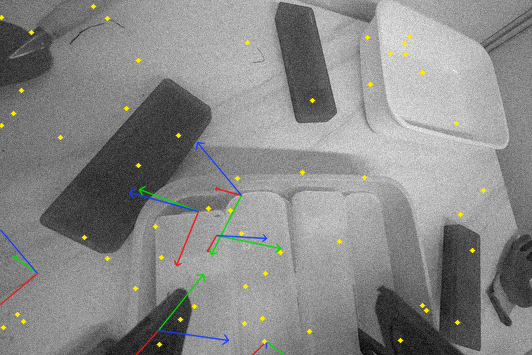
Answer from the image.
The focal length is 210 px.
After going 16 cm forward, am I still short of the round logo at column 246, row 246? no
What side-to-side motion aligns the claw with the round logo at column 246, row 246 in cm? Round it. 4 cm to the left
